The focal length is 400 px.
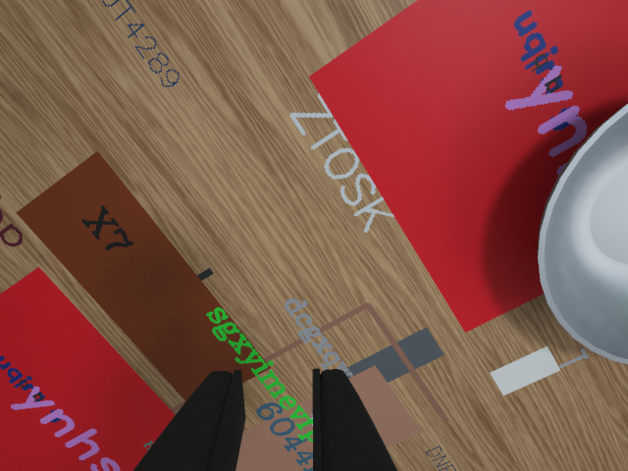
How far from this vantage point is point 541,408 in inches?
11.12

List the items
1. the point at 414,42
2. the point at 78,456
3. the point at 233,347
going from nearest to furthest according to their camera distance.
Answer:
1. the point at 414,42
2. the point at 233,347
3. the point at 78,456

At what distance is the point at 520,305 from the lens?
0.26 meters

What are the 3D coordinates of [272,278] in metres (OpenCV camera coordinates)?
(-0.027, 0.027, 0.258)

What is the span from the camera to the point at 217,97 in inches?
8.79

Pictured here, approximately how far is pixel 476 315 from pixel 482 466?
13.0cm

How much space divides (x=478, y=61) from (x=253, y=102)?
12.2 cm

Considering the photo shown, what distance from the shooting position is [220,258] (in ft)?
0.84

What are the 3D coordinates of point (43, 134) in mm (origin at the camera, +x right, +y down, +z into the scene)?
(-157, -59, 234)

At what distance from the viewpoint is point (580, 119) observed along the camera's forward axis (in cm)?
21.9

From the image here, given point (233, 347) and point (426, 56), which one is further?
point (233, 347)

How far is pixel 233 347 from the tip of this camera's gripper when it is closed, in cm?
17.6

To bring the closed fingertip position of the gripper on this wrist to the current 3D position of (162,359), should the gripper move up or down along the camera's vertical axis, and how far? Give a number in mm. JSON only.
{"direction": "down", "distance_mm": 44}

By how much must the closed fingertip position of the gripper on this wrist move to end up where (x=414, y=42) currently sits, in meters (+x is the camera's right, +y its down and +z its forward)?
(0.062, -0.144, 0.100)

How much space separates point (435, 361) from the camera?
0.27 m

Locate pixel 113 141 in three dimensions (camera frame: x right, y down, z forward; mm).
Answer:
(-117, -54, 234)

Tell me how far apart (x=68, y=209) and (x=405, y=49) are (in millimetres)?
219

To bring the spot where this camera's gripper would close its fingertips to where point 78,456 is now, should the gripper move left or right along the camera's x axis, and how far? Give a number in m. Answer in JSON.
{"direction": "left", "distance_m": 0.175}

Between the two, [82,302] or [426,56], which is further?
[82,302]

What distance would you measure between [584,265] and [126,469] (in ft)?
1.18

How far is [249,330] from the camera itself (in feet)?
0.89

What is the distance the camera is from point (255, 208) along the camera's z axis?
0.24 m

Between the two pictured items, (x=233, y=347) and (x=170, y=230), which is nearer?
(x=170, y=230)

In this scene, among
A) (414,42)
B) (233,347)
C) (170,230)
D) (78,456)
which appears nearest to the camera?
(414,42)

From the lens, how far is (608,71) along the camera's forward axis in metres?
0.21

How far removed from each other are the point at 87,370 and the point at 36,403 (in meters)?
0.06

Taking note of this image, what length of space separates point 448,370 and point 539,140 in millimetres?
157
